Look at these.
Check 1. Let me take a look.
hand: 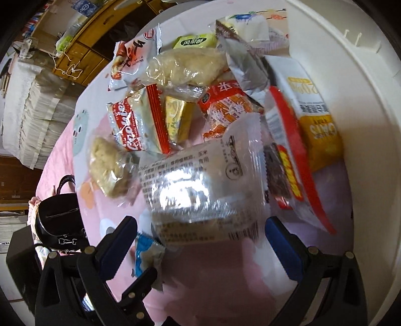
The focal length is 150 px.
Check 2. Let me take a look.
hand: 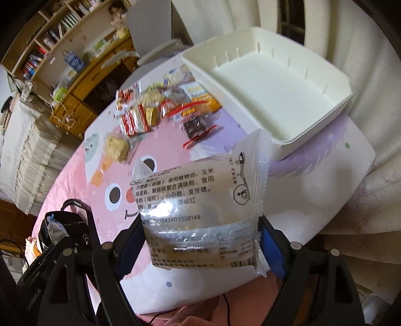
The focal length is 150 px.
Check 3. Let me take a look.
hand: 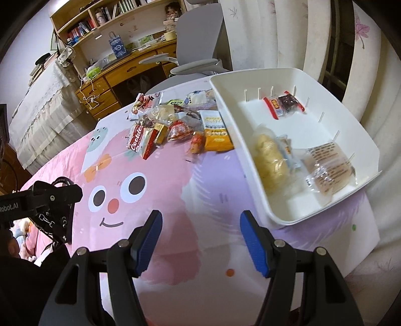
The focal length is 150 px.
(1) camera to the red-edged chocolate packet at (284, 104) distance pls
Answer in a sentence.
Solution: Its depth is about 30.0 centimetres.
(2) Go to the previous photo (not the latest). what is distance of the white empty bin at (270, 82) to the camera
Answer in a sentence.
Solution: The depth is 28.5 centimetres.
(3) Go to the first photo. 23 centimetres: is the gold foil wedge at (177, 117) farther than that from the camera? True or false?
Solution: false
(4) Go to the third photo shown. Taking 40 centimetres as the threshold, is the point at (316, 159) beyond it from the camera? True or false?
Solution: false
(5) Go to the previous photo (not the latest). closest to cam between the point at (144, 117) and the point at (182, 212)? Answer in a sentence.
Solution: The point at (182, 212) is the nearer one.
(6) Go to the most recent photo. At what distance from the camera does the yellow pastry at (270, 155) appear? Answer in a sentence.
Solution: Its depth is about 19.9 centimetres.
